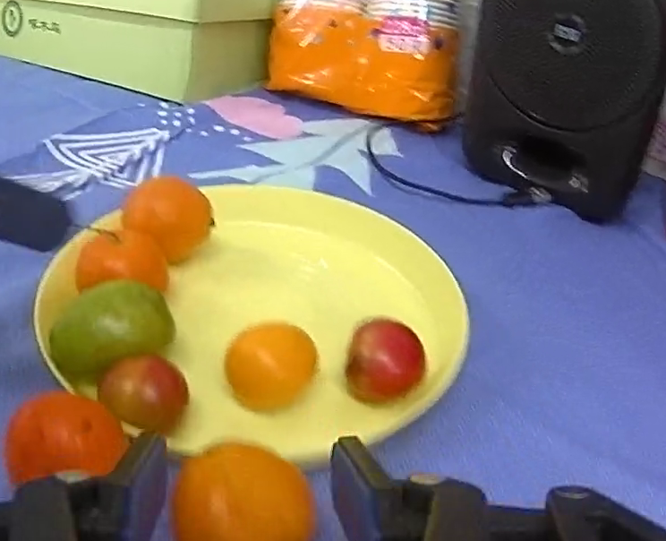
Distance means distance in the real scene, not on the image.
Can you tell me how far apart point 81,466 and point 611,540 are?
150mm

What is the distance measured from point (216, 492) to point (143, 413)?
51 mm

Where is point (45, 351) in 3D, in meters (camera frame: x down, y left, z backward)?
(0.031, 0.108, -0.233)

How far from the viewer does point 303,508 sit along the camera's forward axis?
180mm

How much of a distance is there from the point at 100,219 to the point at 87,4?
0.26 metres

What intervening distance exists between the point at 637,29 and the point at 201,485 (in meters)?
0.33

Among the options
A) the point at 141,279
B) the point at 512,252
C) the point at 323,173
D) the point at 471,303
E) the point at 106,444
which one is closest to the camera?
the point at 106,444

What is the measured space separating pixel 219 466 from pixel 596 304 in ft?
0.72

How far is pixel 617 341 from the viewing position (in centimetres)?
29.9

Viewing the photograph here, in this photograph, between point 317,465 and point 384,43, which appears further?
point 384,43

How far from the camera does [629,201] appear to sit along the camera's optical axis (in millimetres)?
420

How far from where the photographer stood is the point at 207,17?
0.44 m

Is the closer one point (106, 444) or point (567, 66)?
point (106, 444)

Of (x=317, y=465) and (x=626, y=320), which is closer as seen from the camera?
(x=317, y=465)

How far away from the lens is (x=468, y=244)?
13.93 inches

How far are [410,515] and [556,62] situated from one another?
0.33 metres

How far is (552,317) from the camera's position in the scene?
0.31 m

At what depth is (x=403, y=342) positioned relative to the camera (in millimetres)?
244

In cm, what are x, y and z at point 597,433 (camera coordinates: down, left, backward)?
(6.5, -10.9, -25.0)

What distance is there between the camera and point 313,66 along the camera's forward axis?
18.69 inches

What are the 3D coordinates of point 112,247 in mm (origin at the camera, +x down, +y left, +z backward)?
(-10, 91, -266)

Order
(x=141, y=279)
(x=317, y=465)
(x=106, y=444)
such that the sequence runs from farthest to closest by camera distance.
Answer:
(x=141, y=279) → (x=317, y=465) → (x=106, y=444)

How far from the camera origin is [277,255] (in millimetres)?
324
